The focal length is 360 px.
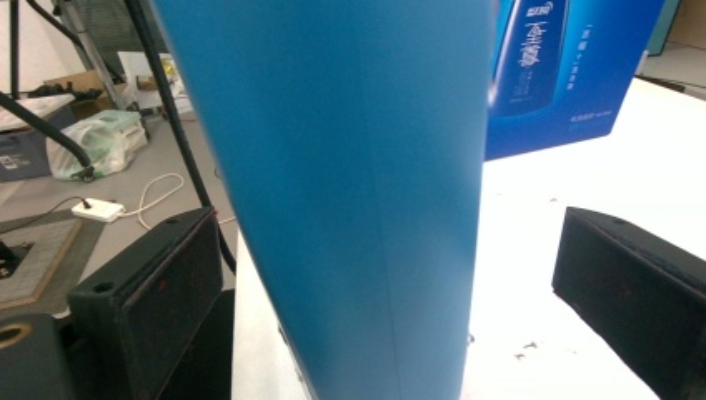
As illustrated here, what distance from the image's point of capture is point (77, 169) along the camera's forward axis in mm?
2347

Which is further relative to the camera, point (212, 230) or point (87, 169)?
point (87, 169)

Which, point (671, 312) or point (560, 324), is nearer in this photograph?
point (671, 312)

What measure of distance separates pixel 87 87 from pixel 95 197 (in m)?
1.454

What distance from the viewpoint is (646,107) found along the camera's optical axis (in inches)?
16.63

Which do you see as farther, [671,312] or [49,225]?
[49,225]

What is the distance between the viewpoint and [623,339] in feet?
0.254

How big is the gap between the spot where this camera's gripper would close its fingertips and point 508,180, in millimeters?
273

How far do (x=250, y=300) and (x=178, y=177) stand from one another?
208.2 centimetres

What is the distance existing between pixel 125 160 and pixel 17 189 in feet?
2.315

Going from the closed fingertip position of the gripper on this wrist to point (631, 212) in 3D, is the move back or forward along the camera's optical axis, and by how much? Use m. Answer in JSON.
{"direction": "forward", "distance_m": 0.180}

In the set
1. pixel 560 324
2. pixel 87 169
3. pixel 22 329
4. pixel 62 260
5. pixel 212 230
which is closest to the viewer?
pixel 22 329

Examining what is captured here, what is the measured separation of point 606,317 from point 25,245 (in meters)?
2.354

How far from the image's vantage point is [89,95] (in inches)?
112.86

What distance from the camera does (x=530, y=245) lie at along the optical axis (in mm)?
277

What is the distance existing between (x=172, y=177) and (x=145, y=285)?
230.3cm

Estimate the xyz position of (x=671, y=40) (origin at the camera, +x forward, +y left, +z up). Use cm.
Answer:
(280.0, -248.1, 123.3)

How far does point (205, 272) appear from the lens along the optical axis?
8.5 cm

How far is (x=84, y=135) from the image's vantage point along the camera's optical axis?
2406 millimetres

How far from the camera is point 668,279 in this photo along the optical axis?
0.066 metres

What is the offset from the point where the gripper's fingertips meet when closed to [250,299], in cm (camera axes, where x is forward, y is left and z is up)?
(14.7, 8.2, -6.5)

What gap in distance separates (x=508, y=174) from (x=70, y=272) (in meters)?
1.851

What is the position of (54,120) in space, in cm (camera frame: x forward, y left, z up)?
(250.7, 208.2, 54.9)

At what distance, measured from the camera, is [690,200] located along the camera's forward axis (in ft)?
0.963

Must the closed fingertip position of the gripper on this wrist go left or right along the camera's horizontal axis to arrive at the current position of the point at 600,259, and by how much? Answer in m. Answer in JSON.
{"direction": "right", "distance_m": 0.048}

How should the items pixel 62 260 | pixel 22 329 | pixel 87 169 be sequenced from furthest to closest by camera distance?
pixel 87 169
pixel 62 260
pixel 22 329

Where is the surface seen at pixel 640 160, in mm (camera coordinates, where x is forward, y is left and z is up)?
(344, -275, 37)
